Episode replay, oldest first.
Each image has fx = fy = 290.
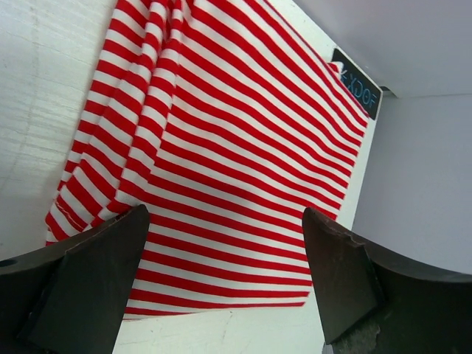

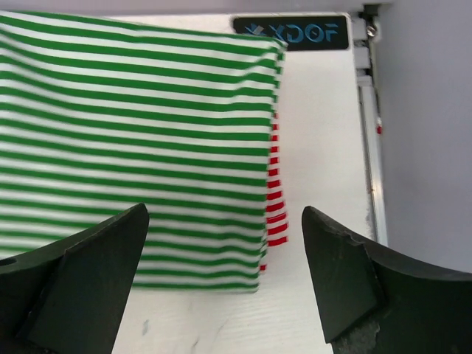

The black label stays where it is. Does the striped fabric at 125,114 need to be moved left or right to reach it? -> right
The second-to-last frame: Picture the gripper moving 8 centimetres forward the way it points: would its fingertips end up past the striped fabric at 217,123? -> yes
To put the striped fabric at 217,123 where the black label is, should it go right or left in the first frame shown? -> right
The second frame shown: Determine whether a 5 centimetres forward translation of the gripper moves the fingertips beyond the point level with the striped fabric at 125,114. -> no
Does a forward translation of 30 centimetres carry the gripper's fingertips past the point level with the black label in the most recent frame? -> yes
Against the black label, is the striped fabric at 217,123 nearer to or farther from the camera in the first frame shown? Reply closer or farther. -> closer
